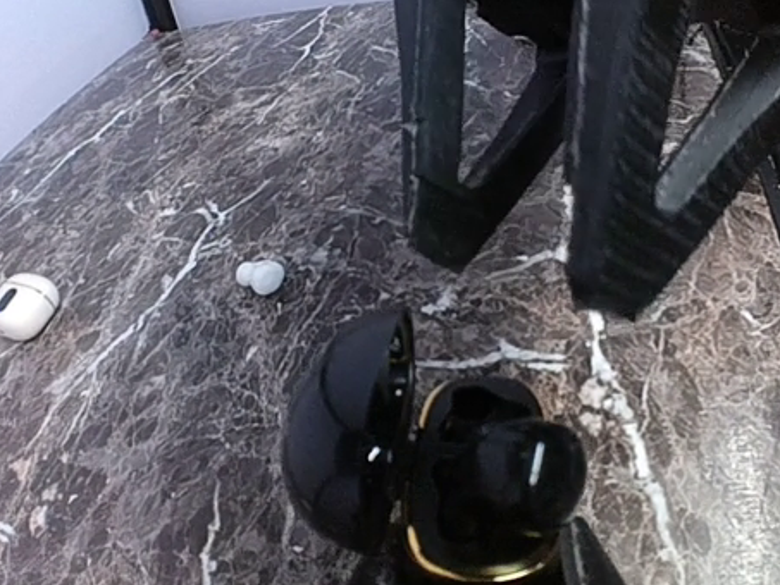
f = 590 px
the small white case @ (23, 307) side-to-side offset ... 26.9 cm to the left
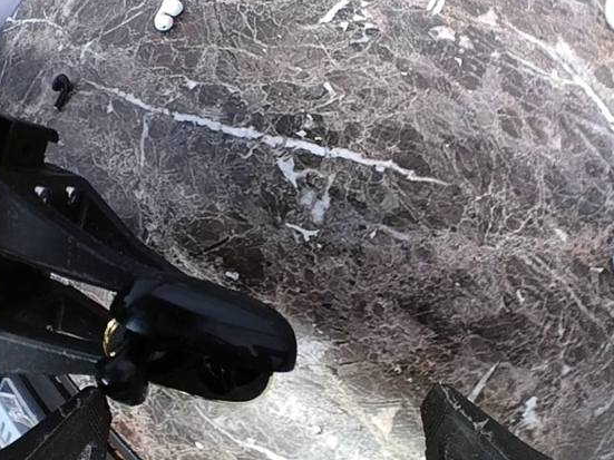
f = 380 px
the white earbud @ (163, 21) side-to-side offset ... 8.0 cm to the left
